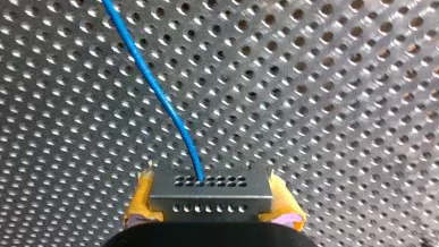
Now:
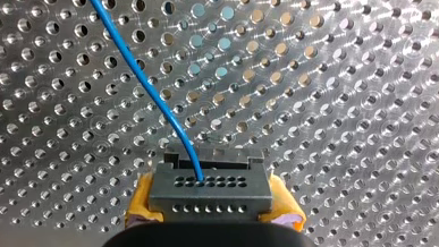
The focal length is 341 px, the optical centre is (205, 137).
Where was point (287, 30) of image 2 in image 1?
out of view
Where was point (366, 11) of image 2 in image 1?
out of view
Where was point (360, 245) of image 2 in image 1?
out of view
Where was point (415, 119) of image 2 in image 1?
out of view
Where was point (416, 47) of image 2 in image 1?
out of view
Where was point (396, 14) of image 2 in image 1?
out of view
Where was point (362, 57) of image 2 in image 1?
out of view
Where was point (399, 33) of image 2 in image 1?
out of view
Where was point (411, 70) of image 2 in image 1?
out of view
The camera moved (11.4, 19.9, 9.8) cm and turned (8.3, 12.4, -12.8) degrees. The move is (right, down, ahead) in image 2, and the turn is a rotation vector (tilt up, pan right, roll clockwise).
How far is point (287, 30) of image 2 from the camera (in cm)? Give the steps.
Same point in image 1: out of view, so can't triangulate
Estimated depth ≈ 23.4 cm
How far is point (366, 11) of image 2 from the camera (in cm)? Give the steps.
Same point in image 1: out of view, so can't triangulate
Estimated depth ≈ 22.8 cm
